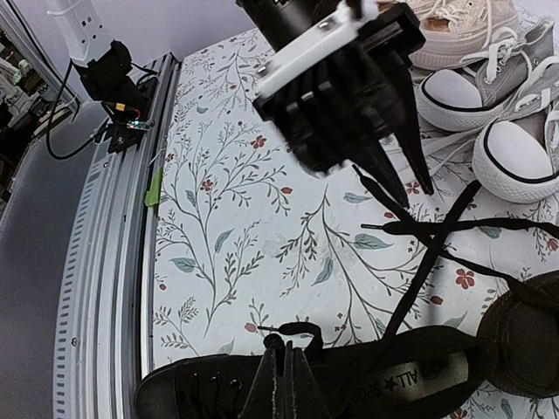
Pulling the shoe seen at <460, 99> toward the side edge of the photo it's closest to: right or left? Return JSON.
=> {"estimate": "right"}
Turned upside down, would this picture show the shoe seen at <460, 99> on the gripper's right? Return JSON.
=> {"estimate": "no"}
